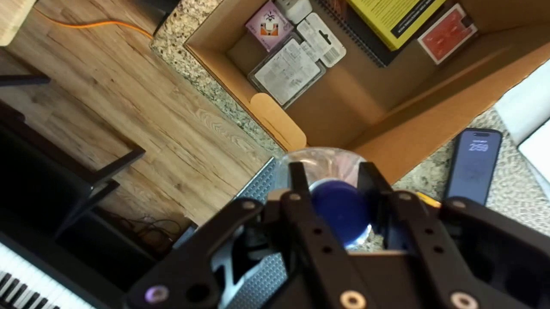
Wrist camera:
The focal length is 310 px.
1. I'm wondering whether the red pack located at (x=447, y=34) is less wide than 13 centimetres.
Yes.
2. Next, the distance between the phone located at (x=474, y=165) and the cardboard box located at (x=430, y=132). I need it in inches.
6.2 inches.
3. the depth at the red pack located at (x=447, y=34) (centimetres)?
58.9 centimetres.
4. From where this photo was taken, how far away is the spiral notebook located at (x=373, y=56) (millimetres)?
607 millimetres.
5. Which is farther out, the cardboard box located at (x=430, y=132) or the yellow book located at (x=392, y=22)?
The yellow book.
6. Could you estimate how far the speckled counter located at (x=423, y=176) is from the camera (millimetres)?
567 millimetres.
